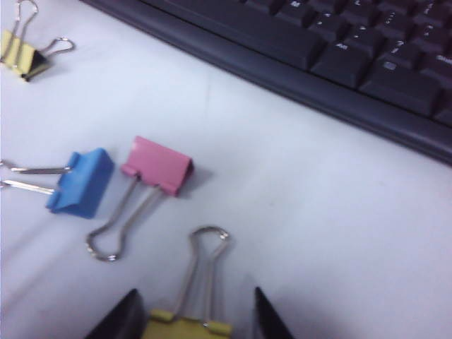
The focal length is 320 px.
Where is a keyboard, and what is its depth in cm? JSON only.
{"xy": [339, 49], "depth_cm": 15.3}
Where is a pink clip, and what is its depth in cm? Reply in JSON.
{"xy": [157, 166], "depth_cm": 12.8}
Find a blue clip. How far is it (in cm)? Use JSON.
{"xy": [80, 181], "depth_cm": 12.1}
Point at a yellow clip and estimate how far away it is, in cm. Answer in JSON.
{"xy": [187, 328], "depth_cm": 9.8}
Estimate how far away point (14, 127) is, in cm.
14.4
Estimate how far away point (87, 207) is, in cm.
11.9
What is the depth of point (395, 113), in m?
0.14
